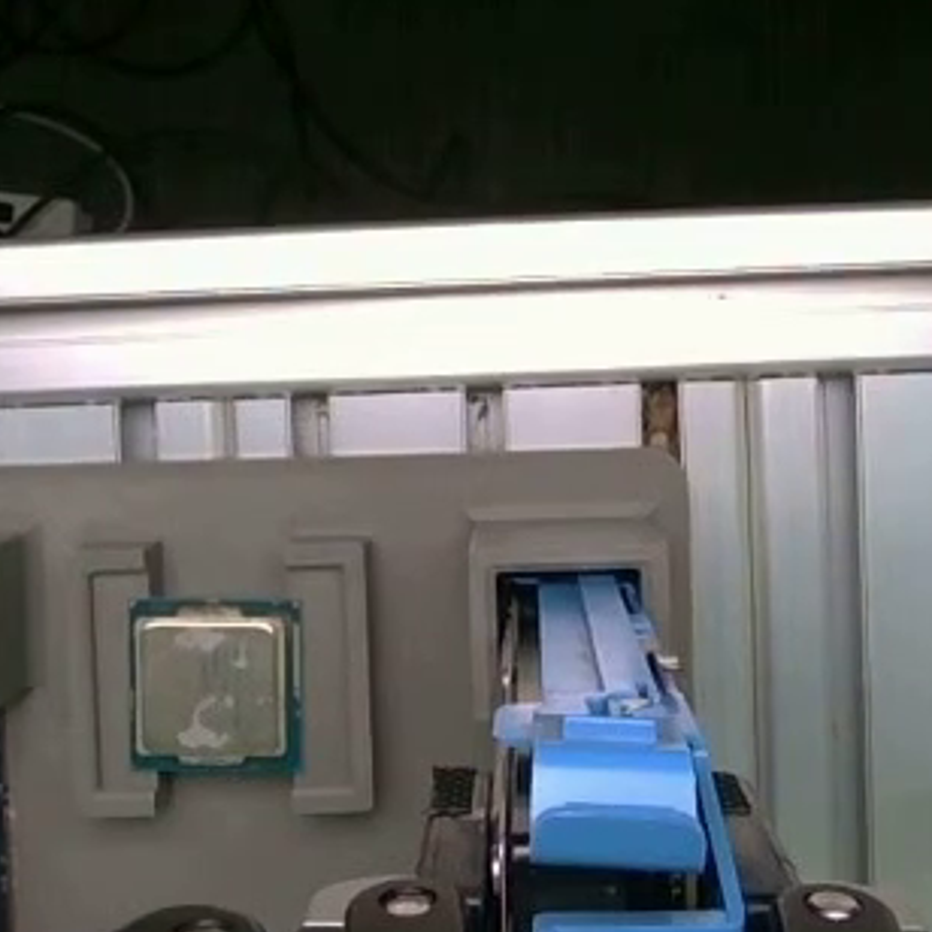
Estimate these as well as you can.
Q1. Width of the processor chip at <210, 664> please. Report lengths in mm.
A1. 33 millimeters

